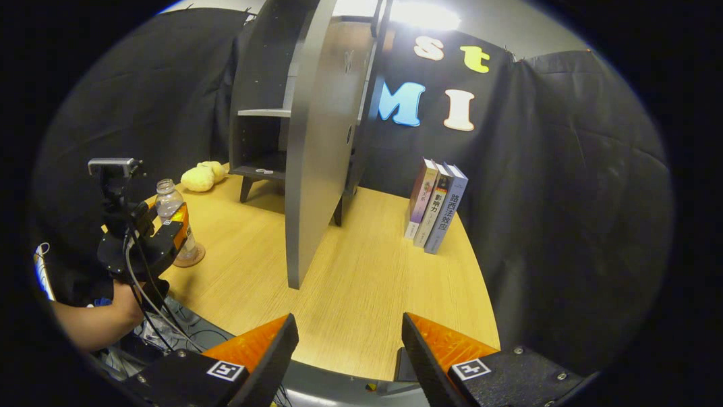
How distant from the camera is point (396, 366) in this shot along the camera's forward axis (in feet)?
0.766

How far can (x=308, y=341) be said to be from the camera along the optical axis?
26.0cm

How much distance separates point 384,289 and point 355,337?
13.5cm

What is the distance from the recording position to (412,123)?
962mm

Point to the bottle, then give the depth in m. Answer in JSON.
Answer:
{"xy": [169, 206], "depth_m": 0.259}

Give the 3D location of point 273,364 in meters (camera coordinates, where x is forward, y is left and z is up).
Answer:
(0.074, 0.044, -0.092)

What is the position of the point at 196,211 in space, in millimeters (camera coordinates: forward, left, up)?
(483, 466, -14)

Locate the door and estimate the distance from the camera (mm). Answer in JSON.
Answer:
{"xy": [318, 148], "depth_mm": 209}

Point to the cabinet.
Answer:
(267, 109)

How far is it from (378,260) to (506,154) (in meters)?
0.836

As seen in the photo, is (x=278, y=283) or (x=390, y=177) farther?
(x=390, y=177)

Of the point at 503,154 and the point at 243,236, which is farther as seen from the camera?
the point at 503,154

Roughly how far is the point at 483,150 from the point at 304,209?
103.3 cm

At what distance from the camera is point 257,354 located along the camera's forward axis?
0.074 metres

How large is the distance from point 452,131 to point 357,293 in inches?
37.01

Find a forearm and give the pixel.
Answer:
(96, 321)

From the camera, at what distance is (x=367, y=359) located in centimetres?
24.7

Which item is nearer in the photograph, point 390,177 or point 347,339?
point 347,339

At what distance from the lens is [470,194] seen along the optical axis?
0.973 meters

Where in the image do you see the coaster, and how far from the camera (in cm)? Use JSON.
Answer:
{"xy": [192, 257], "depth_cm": 33.2}

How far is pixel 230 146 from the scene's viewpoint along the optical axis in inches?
18.39

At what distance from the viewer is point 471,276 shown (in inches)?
18.61
